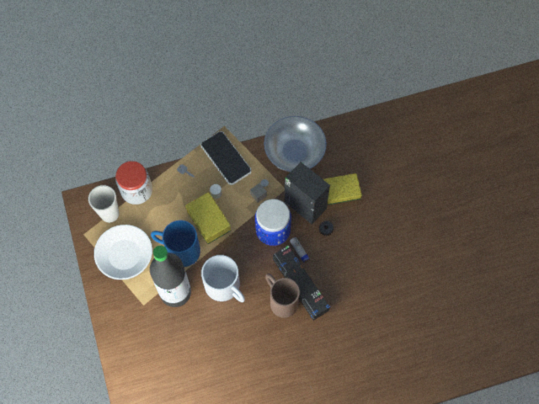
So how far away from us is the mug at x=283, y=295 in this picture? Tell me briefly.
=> 2.06 meters from the camera.
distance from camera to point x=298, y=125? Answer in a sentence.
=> It's 2.22 meters away.
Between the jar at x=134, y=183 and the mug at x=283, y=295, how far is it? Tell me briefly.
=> Around 0.45 meters, point to point.
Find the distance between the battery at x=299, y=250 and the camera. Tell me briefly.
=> 2.09 meters, roughly.
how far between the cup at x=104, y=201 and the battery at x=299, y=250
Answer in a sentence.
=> The distance is about 0.50 meters.
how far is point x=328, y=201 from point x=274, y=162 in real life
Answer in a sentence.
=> They're about 0.17 meters apart.
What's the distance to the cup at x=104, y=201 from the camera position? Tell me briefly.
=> About 2.13 meters from the camera.
